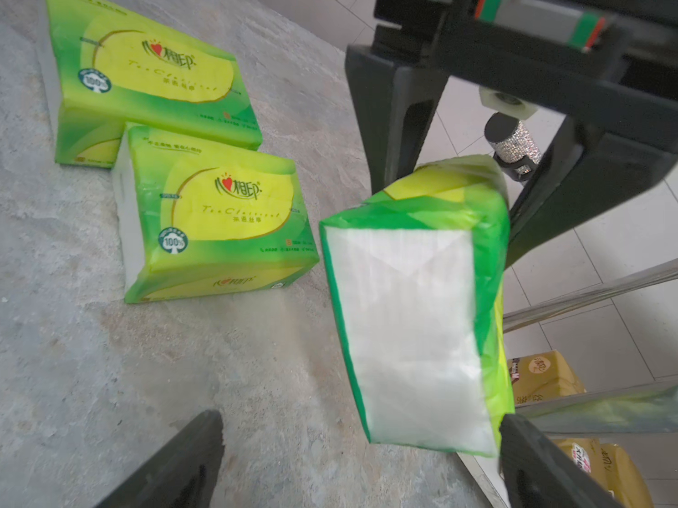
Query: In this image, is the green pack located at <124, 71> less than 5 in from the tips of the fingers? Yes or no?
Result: No.
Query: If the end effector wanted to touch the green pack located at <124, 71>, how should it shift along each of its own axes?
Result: Left by 6.6 in, up by 3.8 in, forward by 7.1 in.
